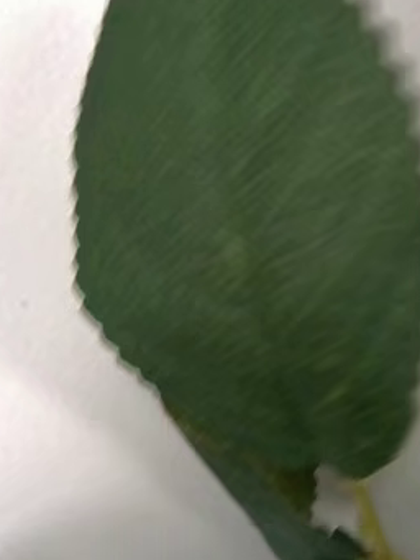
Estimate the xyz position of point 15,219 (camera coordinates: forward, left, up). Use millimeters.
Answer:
(109, 31, 10)

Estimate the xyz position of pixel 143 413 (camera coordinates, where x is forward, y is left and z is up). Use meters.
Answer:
(0.107, 0.011, -0.022)

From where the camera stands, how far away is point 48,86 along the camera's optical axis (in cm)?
10.8

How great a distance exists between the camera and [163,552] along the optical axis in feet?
0.35

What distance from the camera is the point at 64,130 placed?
0.11 metres

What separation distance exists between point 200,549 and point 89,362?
0.120ft

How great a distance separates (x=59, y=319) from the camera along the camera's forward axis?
4.25 inches

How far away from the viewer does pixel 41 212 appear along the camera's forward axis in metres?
0.11

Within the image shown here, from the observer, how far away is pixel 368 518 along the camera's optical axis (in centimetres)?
10.3

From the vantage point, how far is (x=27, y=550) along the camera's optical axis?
4.25 inches

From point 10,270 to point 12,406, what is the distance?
0.88 inches

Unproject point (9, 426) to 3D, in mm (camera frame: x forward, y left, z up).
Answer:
(108, 33, -24)

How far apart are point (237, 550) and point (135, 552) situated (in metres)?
0.02

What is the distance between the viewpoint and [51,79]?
10.8 centimetres

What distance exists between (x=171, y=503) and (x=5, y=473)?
0.091 ft

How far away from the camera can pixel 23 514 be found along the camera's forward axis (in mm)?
108
